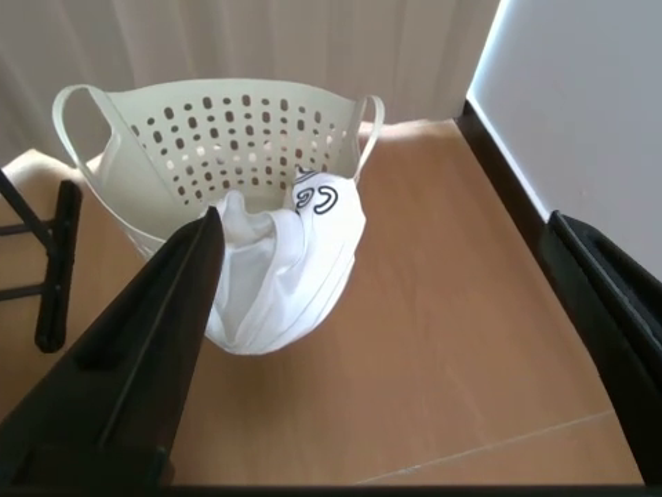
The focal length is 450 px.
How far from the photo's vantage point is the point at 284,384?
0.803 metres

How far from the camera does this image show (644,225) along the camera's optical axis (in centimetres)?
71.2

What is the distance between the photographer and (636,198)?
0.718m

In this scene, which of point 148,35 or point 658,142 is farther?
point 148,35

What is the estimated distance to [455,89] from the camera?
1134 millimetres

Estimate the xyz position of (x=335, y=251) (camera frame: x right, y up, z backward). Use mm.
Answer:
(8, -4, -601)

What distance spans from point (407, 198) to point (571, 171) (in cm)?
36.6

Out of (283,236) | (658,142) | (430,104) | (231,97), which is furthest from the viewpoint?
(430,104)

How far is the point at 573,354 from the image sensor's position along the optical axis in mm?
849

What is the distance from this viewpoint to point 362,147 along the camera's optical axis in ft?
2.552

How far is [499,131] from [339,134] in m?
0.491

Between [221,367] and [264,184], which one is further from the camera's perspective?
[264,184]

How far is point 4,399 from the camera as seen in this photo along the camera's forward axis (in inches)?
30.62

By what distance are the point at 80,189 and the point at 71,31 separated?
34.6 cm

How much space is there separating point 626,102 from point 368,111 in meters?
0.424

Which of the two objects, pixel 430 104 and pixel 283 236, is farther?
pixel 430 104

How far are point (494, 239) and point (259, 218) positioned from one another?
2.068 feet

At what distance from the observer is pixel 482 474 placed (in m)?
0.718

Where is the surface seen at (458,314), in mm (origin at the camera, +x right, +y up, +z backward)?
(260, -132, -898)

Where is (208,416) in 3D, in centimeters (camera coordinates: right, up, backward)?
(-20.5, -28.4, -76.8)

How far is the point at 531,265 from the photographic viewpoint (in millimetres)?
977

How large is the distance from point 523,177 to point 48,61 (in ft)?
3.318

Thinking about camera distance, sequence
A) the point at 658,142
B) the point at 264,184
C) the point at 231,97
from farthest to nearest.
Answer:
the point at 264,184, the point at 231,97, the point at 658,142
